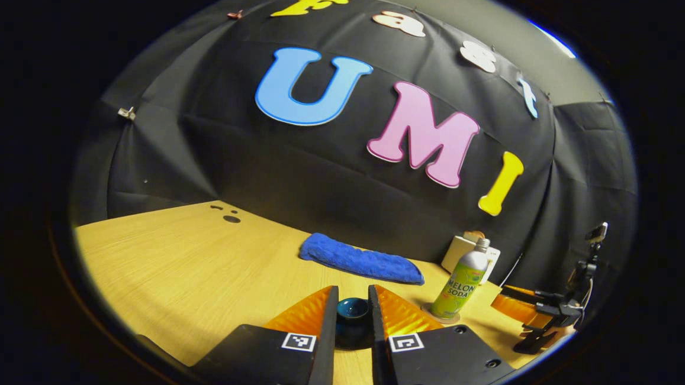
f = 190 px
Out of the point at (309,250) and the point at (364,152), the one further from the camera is the point at (364,152).
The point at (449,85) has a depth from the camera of 574 millimeters.
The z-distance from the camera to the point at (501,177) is 612 millimeters.
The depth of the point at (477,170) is 611 millimeters.
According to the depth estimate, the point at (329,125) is 580 millimeters from the camera.
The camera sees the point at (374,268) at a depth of 417 millimeters.
